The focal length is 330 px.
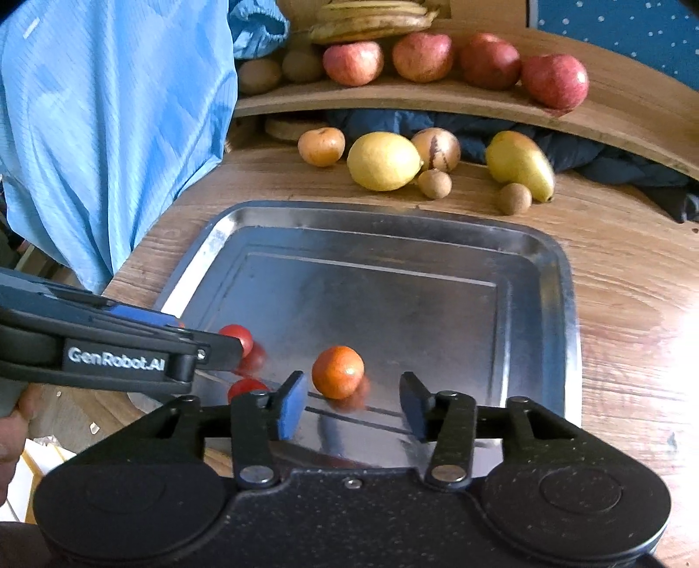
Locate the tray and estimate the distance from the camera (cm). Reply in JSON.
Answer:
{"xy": [393, 214], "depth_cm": 24.4}

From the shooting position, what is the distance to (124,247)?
0.964ft

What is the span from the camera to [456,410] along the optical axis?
0.272ft

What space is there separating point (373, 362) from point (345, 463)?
0.205ft

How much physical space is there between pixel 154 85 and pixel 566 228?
1.494 ft

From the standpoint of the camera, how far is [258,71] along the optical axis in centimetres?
31.8

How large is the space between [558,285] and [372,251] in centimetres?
13.8

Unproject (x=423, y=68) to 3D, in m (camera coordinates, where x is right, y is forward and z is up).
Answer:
(0.070, 0.260, 0.233)

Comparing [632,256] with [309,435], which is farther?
[632,256]

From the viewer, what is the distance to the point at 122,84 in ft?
0.725

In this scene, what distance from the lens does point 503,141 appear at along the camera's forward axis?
0.236 metres

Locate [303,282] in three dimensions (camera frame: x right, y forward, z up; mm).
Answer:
(-37, 238, 15)

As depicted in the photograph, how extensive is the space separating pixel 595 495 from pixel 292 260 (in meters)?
0.241

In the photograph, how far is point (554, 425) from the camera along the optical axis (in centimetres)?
7.0

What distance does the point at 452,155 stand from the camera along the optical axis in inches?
10.61

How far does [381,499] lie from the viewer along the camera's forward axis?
0.050 metres

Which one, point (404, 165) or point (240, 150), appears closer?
point (404, 165)

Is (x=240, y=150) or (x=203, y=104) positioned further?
(x=240, y=150)
